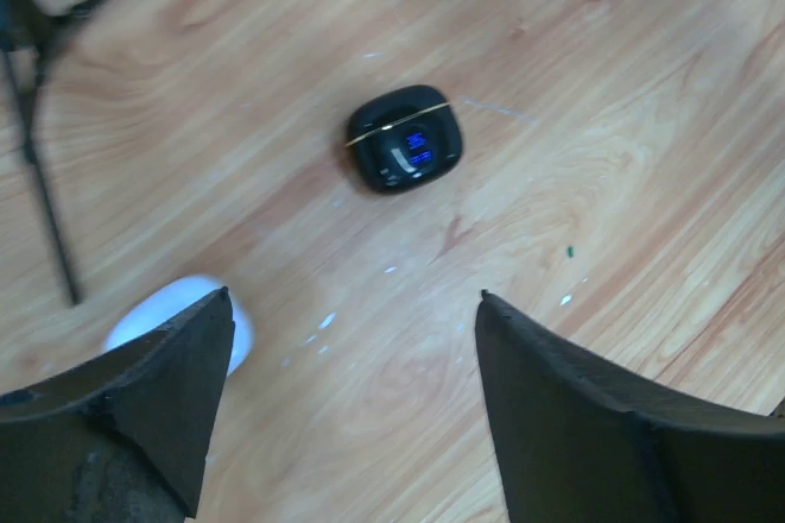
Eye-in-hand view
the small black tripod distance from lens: 6.4in
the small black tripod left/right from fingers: 4.3in left
